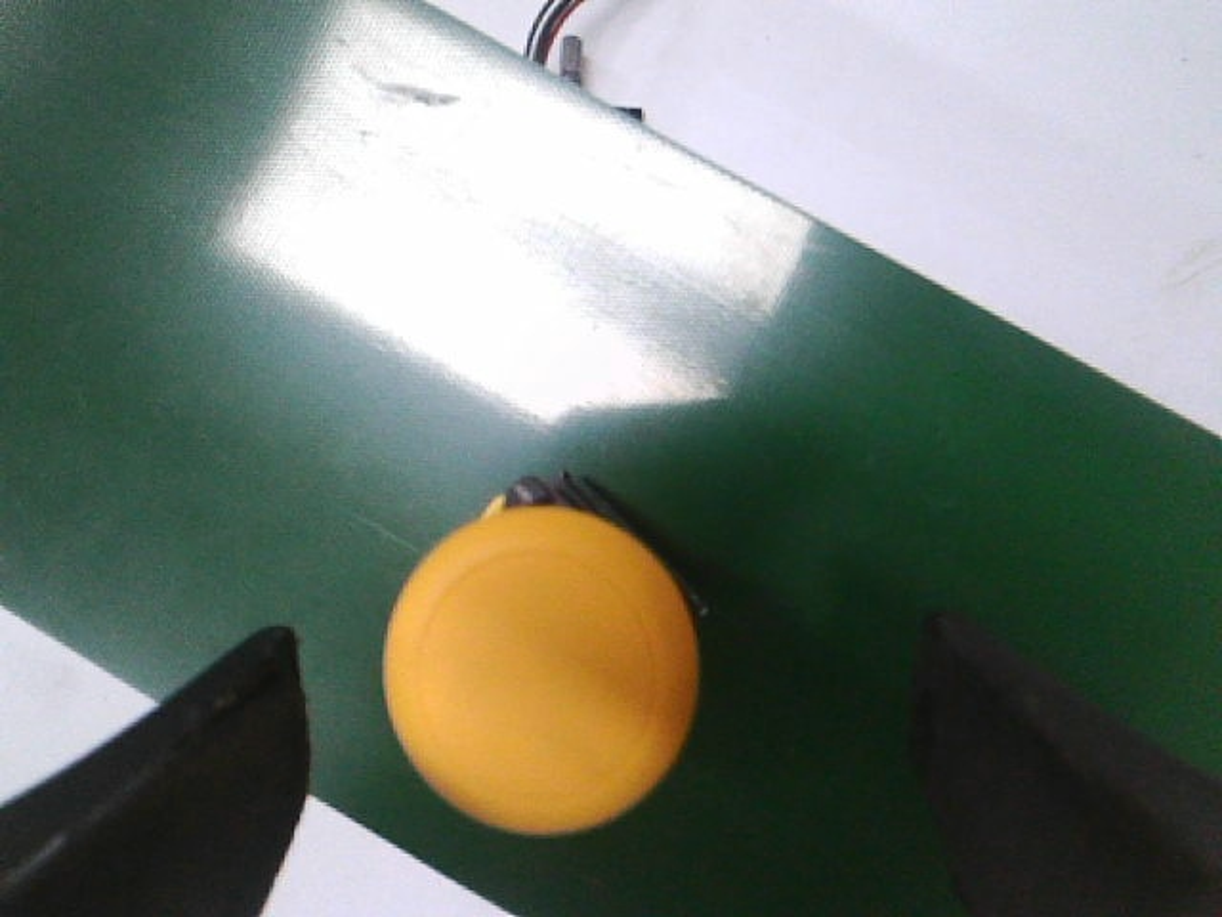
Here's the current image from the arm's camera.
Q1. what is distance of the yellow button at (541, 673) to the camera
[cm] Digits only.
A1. 11.7

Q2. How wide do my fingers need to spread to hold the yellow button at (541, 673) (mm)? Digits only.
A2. 40

